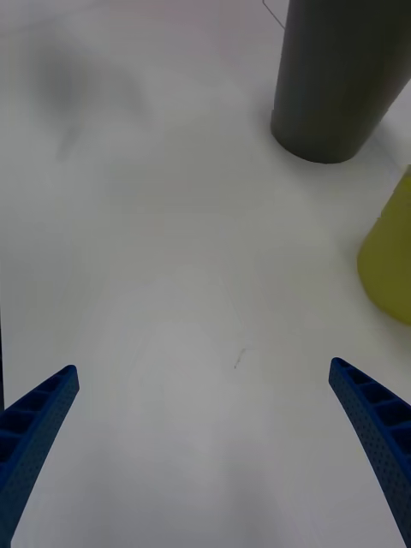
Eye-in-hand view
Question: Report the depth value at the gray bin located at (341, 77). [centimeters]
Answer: That's 40.0 centimeters.

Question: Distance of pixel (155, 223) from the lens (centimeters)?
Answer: Its depth is about 44.3 centimeters.

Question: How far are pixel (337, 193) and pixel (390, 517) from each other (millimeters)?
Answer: Looks like 394 millimeters.

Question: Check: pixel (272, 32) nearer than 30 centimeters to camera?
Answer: Nope.

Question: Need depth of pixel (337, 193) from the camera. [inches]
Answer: About 19.5 inches from the camera.

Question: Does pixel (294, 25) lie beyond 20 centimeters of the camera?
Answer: Yep.

